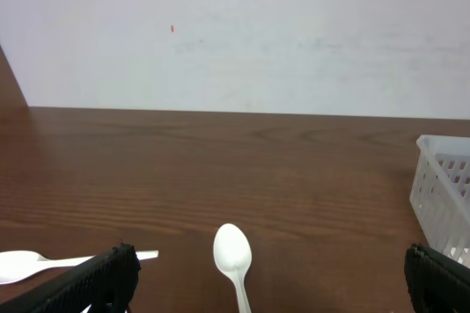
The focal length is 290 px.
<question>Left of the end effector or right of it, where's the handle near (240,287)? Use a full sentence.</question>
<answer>The side of the gripper that the handle near (240,287) is on is the left.</answer>
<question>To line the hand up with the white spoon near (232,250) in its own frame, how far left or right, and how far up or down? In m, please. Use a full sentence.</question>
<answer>To center the white spoon near (232,250) on the tool axis, the gripper moves 0.037 metres to the left and 0.139 metres down.</answer>
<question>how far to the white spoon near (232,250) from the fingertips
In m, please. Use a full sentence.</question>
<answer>The Euclidean distance from the gripper fingertips to the white spoon near (232,250) is 0.207 metres.</answer>
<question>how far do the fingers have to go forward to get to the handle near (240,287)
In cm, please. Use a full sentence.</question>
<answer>Projected onto the approach axis, the distance from the fingertips to the handle near (240,287) comes to 11.1 centimetres.</answer>
